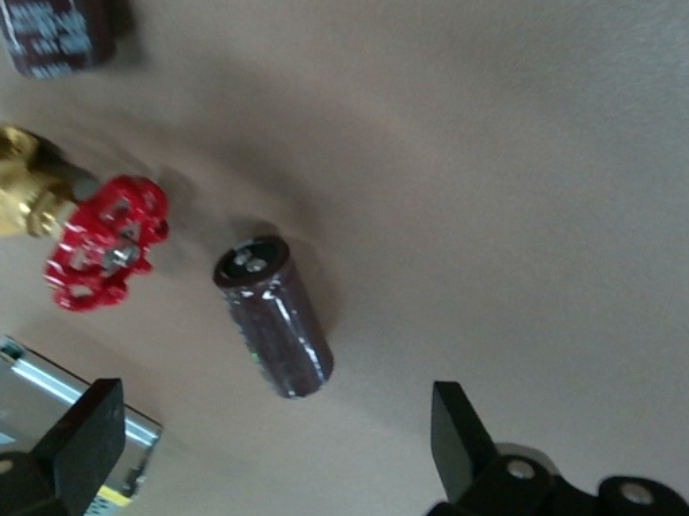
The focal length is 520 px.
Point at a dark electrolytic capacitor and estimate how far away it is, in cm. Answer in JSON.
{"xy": [275, 317], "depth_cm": 18.5}
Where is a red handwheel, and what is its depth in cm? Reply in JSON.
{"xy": [89, 241], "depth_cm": 16.0}
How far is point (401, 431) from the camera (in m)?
0.26
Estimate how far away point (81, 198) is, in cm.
20.1
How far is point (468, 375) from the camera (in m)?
0.23
